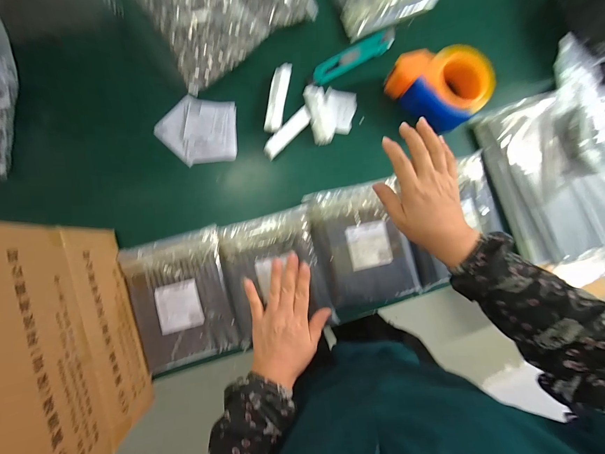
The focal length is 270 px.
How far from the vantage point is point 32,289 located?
0.803 ft

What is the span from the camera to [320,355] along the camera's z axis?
0.441 metres

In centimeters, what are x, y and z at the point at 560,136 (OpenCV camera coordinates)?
(40.8, -14.3, 42.8)

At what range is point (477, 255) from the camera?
0.284 meters

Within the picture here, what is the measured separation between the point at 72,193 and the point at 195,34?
0.352 m

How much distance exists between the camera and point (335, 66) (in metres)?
0.440

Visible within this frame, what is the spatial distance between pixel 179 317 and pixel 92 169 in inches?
13.19

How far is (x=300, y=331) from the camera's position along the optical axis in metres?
0.342

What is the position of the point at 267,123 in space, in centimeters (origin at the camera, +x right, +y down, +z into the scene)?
(-5.4, -16.1, 42.1)

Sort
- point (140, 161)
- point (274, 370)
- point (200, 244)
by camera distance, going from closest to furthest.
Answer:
point (274, 370) < point (200, 244) < point (140, 161)

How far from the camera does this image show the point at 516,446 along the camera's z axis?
18.0 centimetres

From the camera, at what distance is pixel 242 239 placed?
40.6cm

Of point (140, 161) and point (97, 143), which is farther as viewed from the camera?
point (140, 161)

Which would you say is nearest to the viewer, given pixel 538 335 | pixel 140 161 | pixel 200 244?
pixel 538 335

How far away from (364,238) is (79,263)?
0.375 m

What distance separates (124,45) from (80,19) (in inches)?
2.34

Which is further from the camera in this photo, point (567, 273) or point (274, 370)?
point (567, 273)

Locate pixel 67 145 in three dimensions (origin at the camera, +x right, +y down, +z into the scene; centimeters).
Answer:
(-40.4, -14.0, 46.5)

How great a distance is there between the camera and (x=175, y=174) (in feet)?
1.908

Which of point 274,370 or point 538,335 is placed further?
point 274,370

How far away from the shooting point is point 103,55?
0.439 m

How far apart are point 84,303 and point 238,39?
416 millimetres

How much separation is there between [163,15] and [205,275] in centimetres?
38.7
